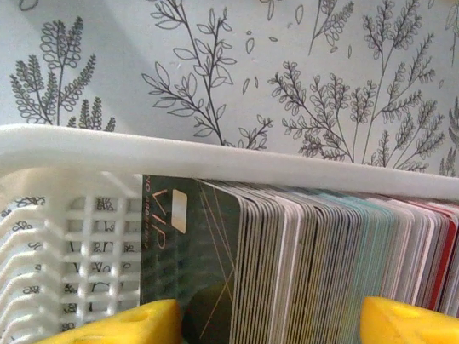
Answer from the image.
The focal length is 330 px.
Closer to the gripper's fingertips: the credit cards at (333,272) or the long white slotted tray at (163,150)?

the credit cards

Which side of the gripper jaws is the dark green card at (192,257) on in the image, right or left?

left

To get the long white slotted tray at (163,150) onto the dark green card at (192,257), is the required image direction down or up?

down

